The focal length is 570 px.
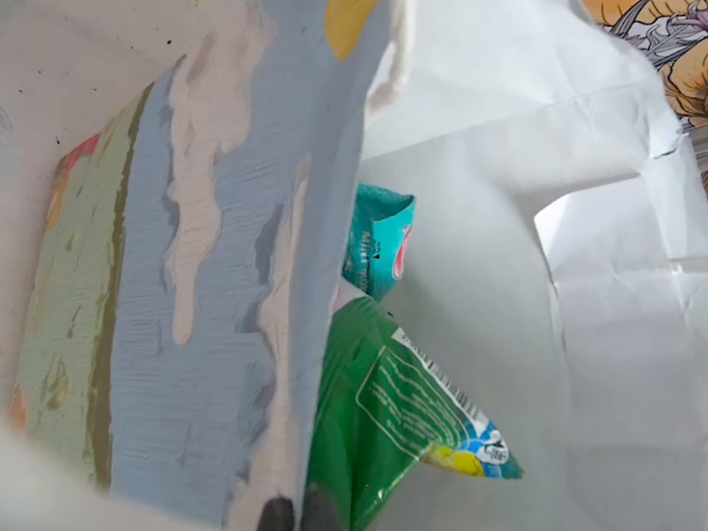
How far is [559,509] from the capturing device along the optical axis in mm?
235

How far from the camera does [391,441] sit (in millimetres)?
175

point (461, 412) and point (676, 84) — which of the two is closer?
point (461, 412)

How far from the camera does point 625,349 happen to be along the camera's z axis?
23.3cm

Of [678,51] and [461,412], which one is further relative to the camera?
[678,51]

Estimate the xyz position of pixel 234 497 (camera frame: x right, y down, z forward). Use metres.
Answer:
(-0.024, 0.042, 0.116)

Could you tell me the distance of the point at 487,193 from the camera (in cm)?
24.8

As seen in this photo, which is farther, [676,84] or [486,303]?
[676,84]

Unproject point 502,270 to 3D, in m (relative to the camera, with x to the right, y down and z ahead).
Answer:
(0.062, 0.001, 0.255)

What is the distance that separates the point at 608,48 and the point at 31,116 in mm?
288

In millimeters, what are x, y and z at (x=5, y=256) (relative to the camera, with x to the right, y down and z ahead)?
(-182, -5, 285)

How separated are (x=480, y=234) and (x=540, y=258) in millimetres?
26

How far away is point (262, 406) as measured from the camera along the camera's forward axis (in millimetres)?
113

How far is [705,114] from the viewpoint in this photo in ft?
2.360

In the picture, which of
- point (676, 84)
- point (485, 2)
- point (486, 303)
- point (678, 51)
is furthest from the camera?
point (676, 84)

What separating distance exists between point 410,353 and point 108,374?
0.095m

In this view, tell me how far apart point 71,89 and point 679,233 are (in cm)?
31.4

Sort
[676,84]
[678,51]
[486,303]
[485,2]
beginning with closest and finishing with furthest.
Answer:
[485,2] → [486,303] → [678,51] → [676,84]

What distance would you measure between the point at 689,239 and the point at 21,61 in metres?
0.335

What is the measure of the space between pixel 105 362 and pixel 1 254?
0.481 feet

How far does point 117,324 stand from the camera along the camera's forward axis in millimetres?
183

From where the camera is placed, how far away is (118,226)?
200 mm

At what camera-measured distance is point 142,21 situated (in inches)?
14.16
